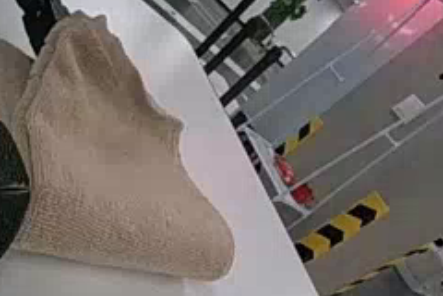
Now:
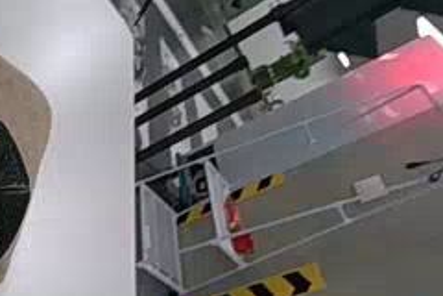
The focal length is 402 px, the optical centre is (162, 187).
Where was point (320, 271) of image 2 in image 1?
[382, 197]
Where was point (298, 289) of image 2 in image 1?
[365, 220]
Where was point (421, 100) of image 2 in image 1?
[438, 9]
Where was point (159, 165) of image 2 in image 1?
hidden
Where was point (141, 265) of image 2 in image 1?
hidden
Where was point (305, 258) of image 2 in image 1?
[365, 189]
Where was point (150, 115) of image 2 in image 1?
hidden
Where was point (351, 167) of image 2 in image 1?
[385, 93]
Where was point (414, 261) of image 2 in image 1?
out of view
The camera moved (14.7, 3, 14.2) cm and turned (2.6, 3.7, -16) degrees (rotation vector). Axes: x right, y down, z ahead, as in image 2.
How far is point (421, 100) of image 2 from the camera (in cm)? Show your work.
In image 1: (438, 9)
Lens distortion: small
With the camera's turn undone = (438, 9) rotated by (-2.6, -3.7, 16) degrees = (431, 111)
Parallax in y = 111 - 100 = 11 px
Pixels from centre = 111 - 187 = -76 px
Depth = (focal length * move down - pixels from centre * move ahead) / parallax = (402 * 3 - (-76) * 14.2) / 11 = (1206 - (-1079.2)) / 11 = 2285.2 / 11 = 207.7 cm
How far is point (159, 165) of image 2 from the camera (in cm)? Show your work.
In image 1: hidden, so can't triangulate
Depth: about 275.0 cm
